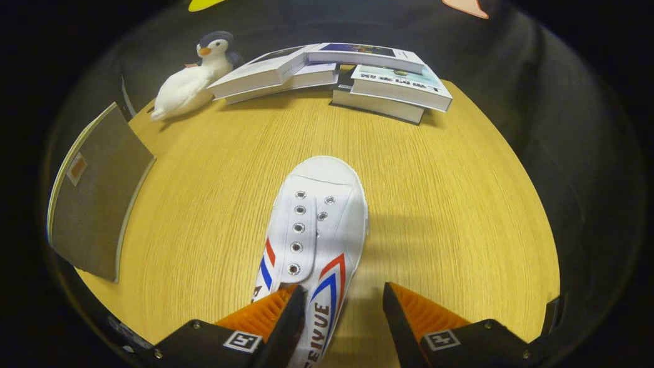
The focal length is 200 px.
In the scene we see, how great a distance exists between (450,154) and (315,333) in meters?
0.293

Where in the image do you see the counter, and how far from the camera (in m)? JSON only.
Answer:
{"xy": [450, 226], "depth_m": 0.191}

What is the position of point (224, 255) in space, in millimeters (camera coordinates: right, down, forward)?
(-112, 84, 188)

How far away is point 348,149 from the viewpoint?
26.7 cm

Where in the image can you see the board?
[97, 226]

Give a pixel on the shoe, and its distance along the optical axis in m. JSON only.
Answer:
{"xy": [313, 238], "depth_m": 0.149}

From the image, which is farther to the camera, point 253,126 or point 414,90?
point 253,126

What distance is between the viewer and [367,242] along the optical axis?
0.625 feet

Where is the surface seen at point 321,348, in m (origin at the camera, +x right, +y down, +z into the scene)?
(-0.007, 0.127, 0.097)

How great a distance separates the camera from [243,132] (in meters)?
0.310

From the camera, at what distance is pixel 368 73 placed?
0.965 ft

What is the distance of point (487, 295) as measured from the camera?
0.137 metres

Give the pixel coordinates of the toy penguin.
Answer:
(191, 82)

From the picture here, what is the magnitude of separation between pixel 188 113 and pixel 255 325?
524 mm

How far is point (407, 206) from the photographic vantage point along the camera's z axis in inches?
8.29

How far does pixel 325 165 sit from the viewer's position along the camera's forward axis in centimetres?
19.9

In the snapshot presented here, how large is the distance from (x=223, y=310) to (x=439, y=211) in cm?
26.4

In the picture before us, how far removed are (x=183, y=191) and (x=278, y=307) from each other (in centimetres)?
24.3

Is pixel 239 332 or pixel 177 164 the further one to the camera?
pixel 177 164

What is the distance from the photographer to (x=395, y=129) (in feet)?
0.946

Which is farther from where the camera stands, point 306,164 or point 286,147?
point 286,147
